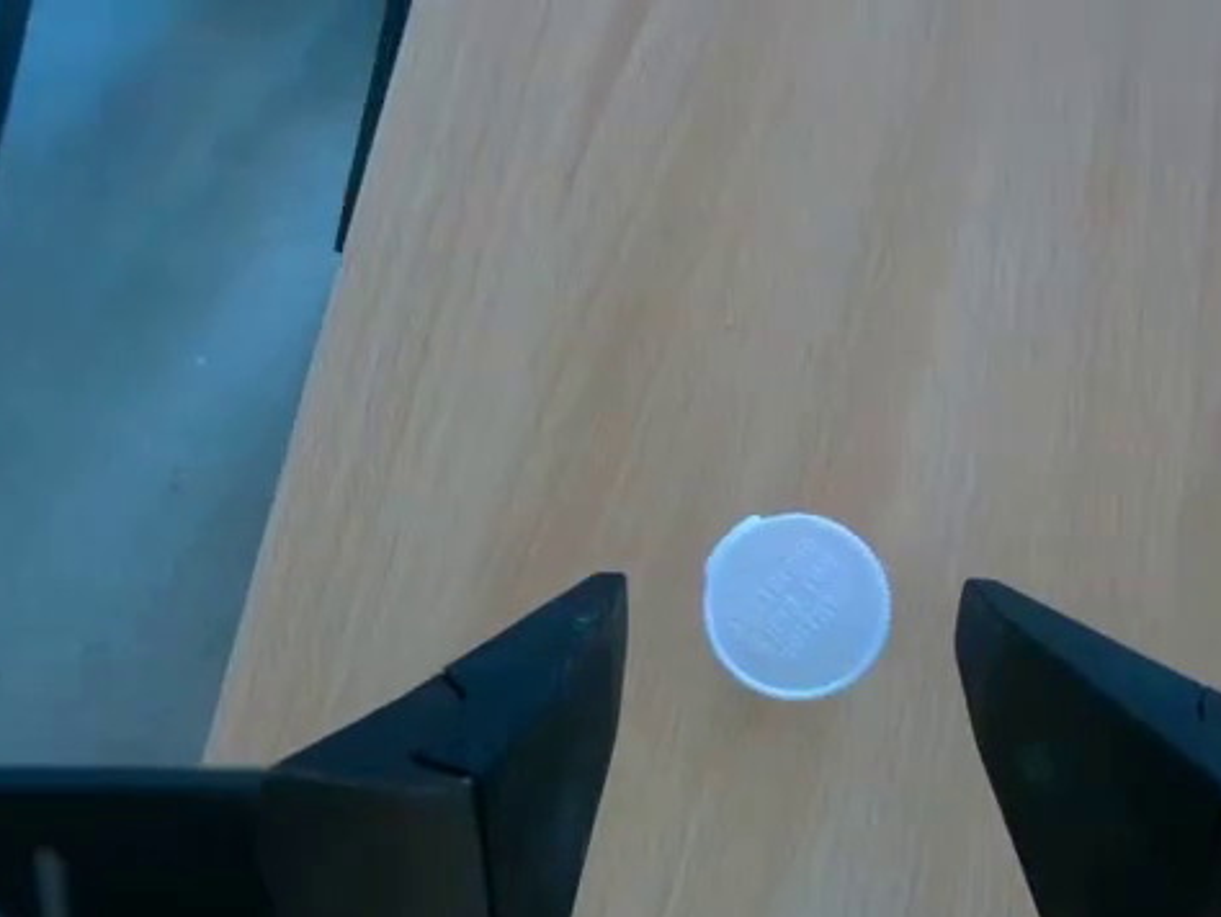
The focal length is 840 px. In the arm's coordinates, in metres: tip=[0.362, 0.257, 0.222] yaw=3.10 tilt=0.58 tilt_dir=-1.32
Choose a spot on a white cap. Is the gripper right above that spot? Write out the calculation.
White cap: at (794, 606)
Going straight down, the gripper lands at: (804, 618)
Error right in the picture ≈ -0.001 m
Error up in the picture ≈ 0.002 m
Picture right, in the arm's axes = (cos(yaw), sin(yaw)) = (cos(3.10), sin(3.10)) = (-0.999, 0.042)
Picture up, in the arm's axes = (-sin(yaw), cos(yaw)) = (-0.042, -0.999)
Move = error right × picture right + error up × picture up = -0.001 × (-0.999, 0.042) + 0.002 × (-0.042, -0.999) = (0.001, -0.002) m
Goal = tip + move = (0.362, 0.257) + (0.001, -0.002) = (0.363, 0.255) m
Distance to move = √(0.001² + (-0.002)²) = 0.002 m
Lined up (within 0.02 m)? 0.002 < 0.02, so yes
